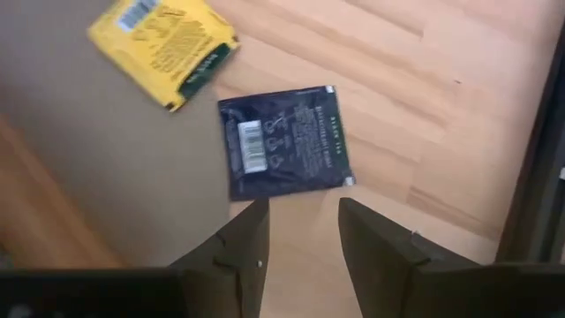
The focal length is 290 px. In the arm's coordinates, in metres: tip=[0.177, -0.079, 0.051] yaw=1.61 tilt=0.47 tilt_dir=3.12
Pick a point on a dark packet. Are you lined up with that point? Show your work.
Dark packet: pixel (283, 129)
Spot straight below the gripper: (294, 202)
Gap right in the image ≈ -0.006 m
Gap up in the image ≈ 0.046 m
Image right, in the arm's axes = (cos(yaw), sin(yaw)) = (cos(1.61), sin(1.61)) = (-0.039, 0.999)
Image up, in the arm's axes = (-sin(yaw), cos(yaw)) = (-0.999, -0.039)
Move = gap right × image right + gap up × image up = -0.006 × (-0.039, 0.999) + 0.046 × (-0.999, -0.039) = (-0.046, -0.008) m
Goal = tip + move = (0.177, -0.079) + (-0.046, -0.008) = (0.131, -0.087) m
Distance to move = √((-0.046)² + (-0.008)²) = 0.047 m
Lined up (within 0.02 m)? 0.047 ≥ 0.02, so no
